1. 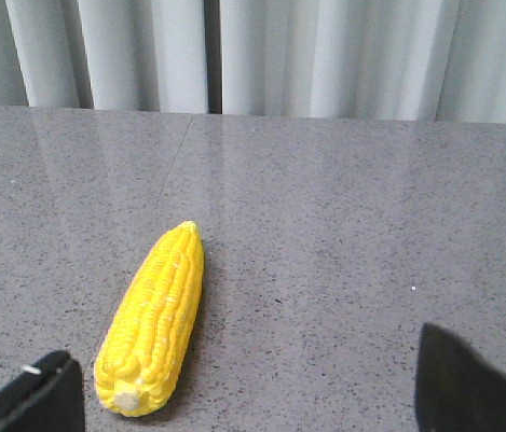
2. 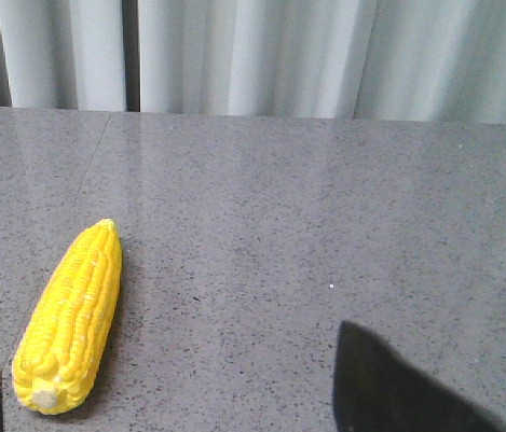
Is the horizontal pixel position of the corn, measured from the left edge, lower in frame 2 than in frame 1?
yes

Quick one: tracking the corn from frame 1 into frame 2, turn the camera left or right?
left

